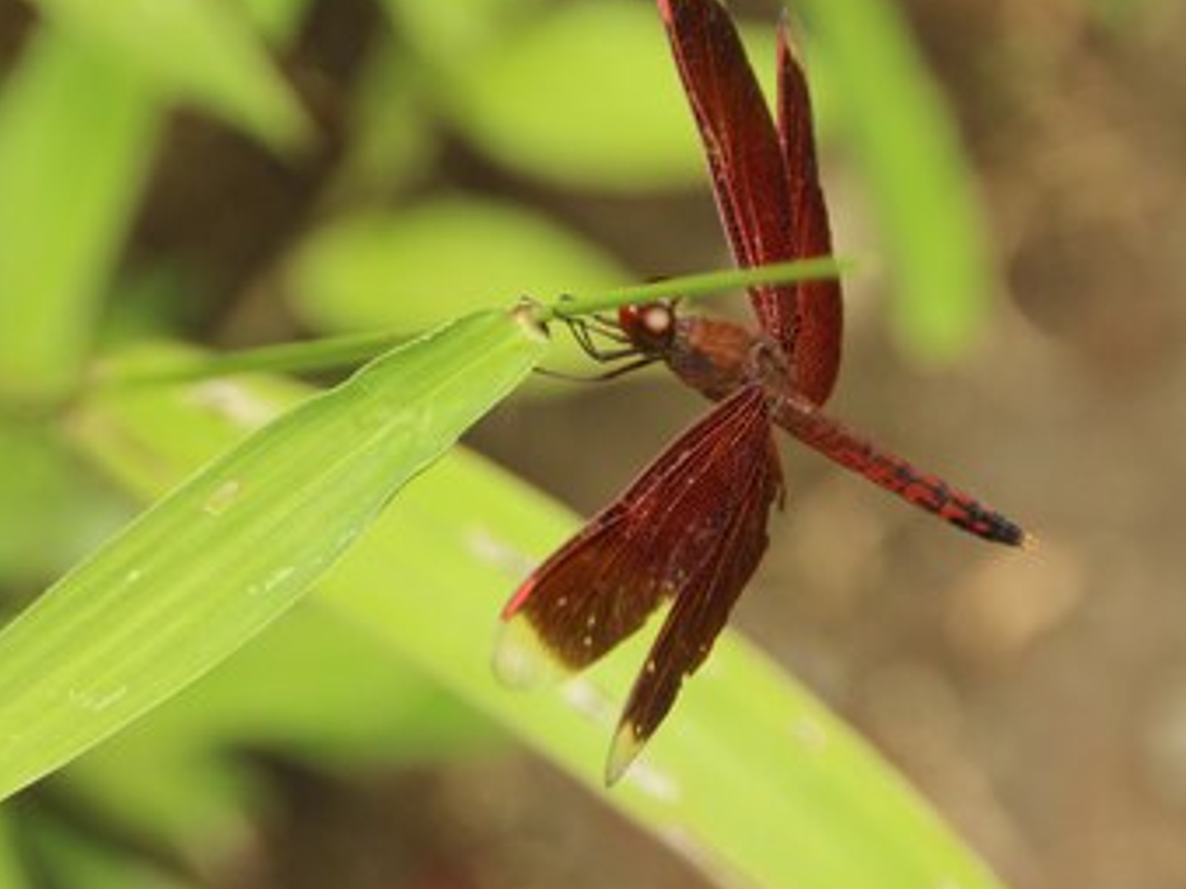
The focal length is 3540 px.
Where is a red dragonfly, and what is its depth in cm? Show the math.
Location: (729, 365)
Endpoints: (617, 778), (785, 22)
Apparent size = sqrt((785 - 617)^2 + (778 - 22)^2) = 774 px
True size: about 4.8 cm
Distance = focal length * true size / apparent size = 3540 * 4.8 / 774 = 22.0 cm
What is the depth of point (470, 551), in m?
0.26
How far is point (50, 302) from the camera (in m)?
0.32
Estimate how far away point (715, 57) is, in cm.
21.5
